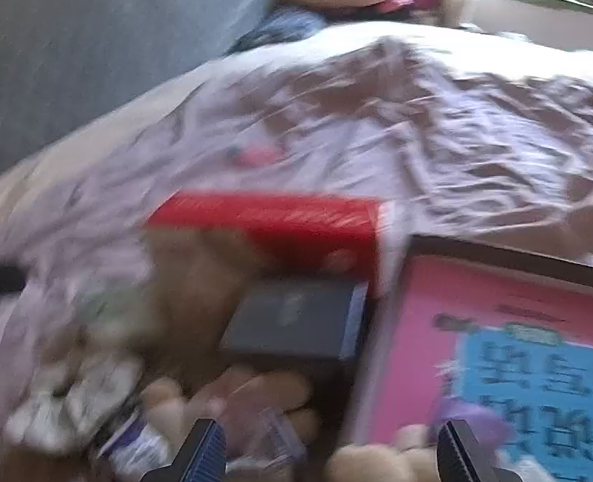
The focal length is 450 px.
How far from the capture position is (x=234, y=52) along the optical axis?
1.369 m

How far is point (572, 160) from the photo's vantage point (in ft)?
1.796

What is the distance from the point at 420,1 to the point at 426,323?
2224 millimetres

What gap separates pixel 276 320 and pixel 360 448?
95mm

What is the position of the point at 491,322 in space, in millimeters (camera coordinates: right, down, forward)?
(148, 59, 312)

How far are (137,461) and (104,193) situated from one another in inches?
16.18

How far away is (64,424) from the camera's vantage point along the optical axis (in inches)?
9.06

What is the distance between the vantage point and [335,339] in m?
0.243

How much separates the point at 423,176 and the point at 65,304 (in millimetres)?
416

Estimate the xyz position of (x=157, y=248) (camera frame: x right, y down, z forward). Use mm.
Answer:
(-105, 4, 329)

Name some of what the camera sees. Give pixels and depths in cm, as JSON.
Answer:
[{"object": "pink tray", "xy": [554, 293], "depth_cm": 32.9}]

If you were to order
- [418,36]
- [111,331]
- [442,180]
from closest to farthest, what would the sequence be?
1. [111,331]
2. [442,180]
3. [418,36]

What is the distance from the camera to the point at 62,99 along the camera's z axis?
0.762 metres

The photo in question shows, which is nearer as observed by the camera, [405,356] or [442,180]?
[405,356]

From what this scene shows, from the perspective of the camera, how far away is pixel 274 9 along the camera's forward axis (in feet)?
5.473

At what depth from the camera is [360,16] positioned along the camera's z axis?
5.726ft

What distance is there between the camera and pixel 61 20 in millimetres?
732

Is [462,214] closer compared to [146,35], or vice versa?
[462,214]
